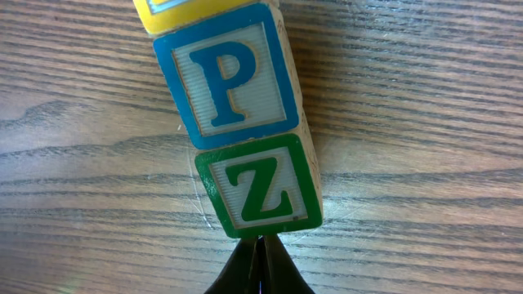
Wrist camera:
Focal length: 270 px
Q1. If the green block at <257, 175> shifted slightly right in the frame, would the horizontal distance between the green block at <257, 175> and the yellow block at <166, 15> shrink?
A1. no

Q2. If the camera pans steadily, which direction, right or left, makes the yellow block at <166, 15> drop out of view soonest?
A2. right

